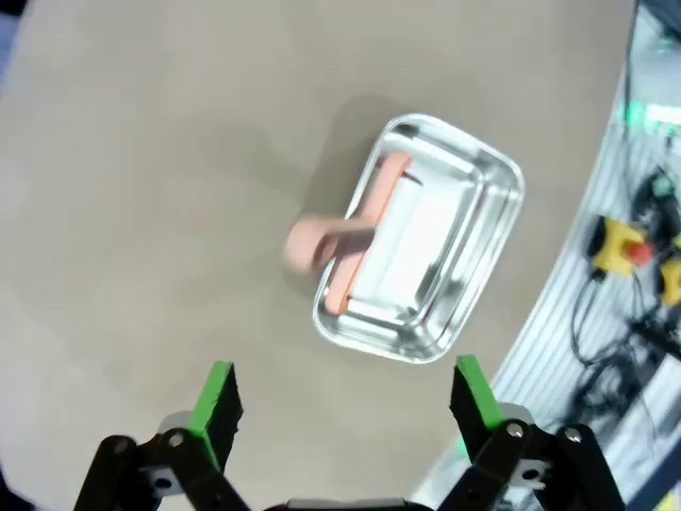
Operator: So how far away from us is the point at [146, 389] in this picture? No need to be exact.
Robot: ~353 millimetres
Operator: So how far away from us is the point at [586, 464] in this picture? No need to be exact.
Robot: ~77 millimetres
Operator: So how far away from us is the point at [227, 184] in this picture? No need to be exact.
Robot: ~304 millimetres
Operator: So how far away from us is the point at [480, 331] in this picture? No need to be exact.
Robot: ~385 millimetres
Operator: So how far away from us is the point at [251, 66] in this picture? No need to be exact.
Robot: ~276 millimetres
Operator: So how far away from us is the point at [162, 454] in this picture? No need to be exact.
Robot: ~86 millimetres
Operator: Roughly how far is the point at [7, 276] from the point at [146, 389] in the actual scene? No need to be exact.
Robot: ~193 millimetres
